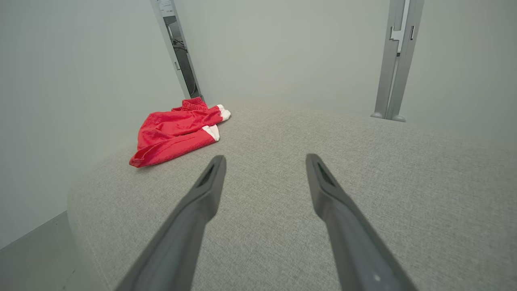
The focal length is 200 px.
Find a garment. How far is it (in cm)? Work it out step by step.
Location: (178, 130)
Edges: (137, 145), (227, 110)
Size in the image = sqrt((227 - 137)^2 + (145 - 110)^2) = 97 px
Real size: about 21.6 cm
Distance = focal length * real size / size in the image = 200 * 21.6 / 97 = 44.5 cm
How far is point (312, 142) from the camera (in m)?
0.342
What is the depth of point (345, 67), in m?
0.678
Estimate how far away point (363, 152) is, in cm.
29.8
